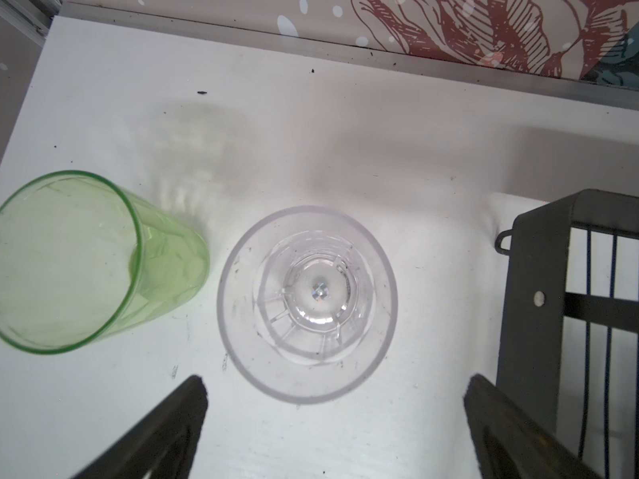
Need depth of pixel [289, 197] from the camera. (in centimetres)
22.6 centimetres.
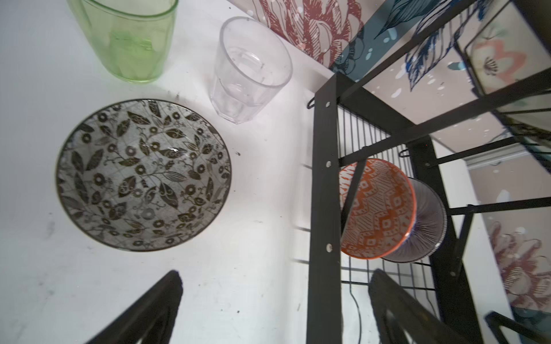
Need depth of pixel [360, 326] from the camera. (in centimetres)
26.4 centimetres.
